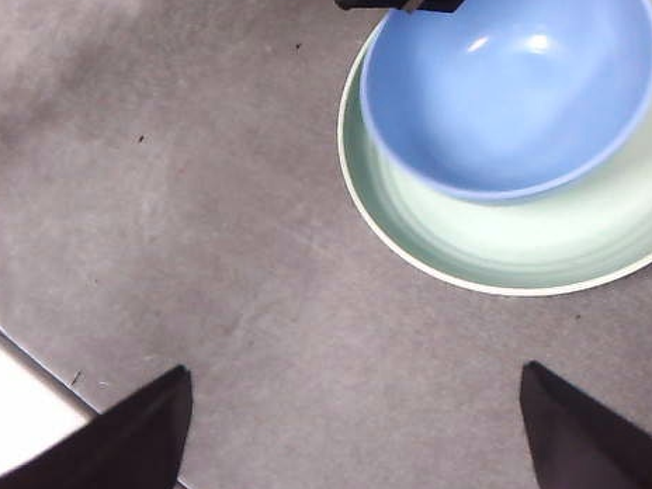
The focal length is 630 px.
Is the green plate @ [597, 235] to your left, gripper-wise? No.
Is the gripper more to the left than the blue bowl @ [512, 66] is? Yes.
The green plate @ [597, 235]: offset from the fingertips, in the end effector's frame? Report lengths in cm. Right 11.9 cm, down 4.2 cm and forward 18.6 cm.
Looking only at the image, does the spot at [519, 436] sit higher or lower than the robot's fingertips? Lower.
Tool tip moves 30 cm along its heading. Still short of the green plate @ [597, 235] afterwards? No.
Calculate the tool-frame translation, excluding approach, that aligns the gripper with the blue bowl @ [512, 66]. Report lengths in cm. Right 8.9 cm and up 3.0 cm.
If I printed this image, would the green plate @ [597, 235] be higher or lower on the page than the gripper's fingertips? Higher.
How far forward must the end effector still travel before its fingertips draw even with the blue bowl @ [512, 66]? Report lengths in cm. 26.7 cm.
